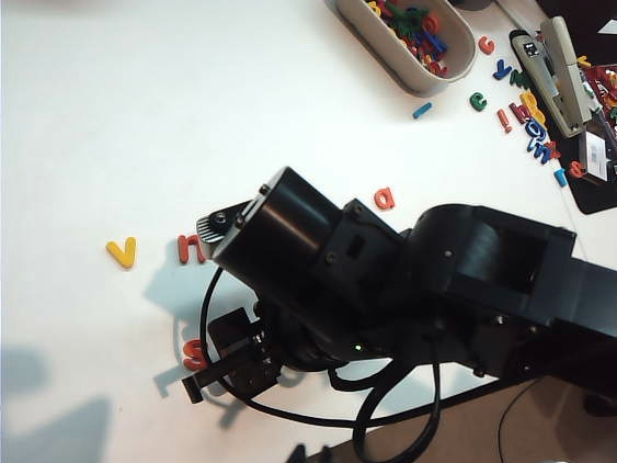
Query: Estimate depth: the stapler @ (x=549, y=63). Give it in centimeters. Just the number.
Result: 70.7
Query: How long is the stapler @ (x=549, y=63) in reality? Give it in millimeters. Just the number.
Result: 138
